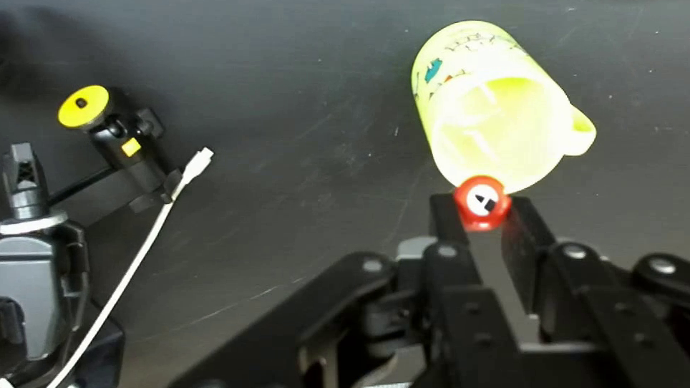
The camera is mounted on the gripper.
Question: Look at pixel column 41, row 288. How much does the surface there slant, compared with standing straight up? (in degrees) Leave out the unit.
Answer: 74

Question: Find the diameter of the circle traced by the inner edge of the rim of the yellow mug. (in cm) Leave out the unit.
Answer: 8.0

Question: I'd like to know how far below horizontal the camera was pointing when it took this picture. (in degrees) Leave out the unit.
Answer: 54

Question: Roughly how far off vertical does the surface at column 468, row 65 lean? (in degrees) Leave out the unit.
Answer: 1

